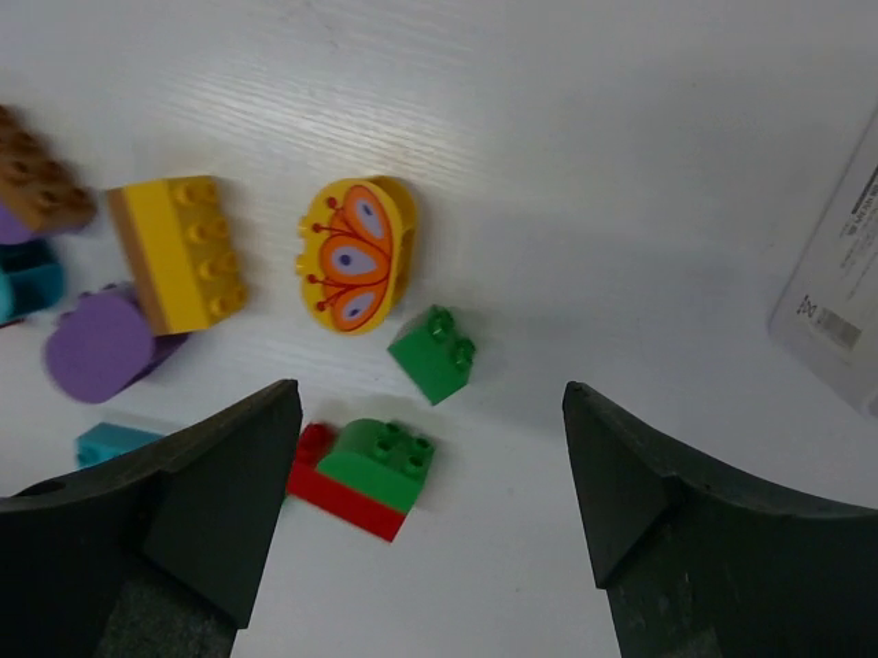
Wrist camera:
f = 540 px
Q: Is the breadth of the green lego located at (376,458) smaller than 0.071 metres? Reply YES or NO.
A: YES
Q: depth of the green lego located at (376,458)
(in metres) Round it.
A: 0.24 metres
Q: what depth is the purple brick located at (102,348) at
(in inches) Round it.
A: 9 inches
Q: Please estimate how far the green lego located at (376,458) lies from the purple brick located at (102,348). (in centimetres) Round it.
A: 13 centimetres
